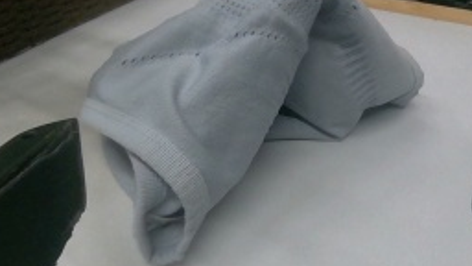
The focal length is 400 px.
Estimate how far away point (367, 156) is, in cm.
26.7
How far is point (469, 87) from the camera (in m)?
0.326
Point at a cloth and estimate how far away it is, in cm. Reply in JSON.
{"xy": [253, 76], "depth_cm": 19.0}
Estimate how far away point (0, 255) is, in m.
0.062
